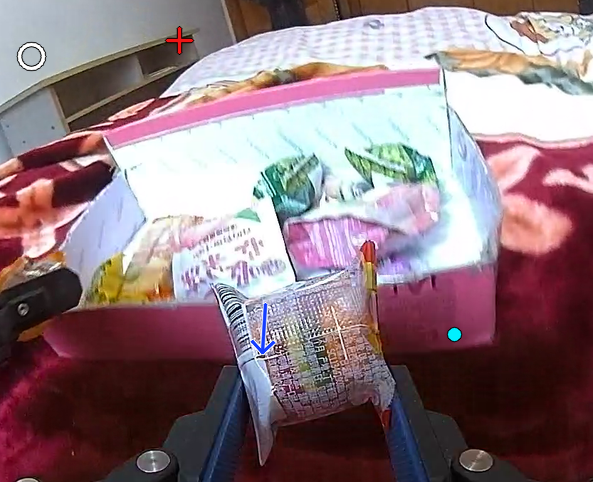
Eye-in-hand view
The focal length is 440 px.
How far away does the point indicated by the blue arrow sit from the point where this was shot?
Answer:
Approximately 0.11 m.
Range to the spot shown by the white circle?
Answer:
The camera is 1.53 m from the spot shown by the white circle.
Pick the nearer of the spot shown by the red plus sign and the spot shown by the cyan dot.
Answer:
The nearer one is the spot shown by the cyan dot.
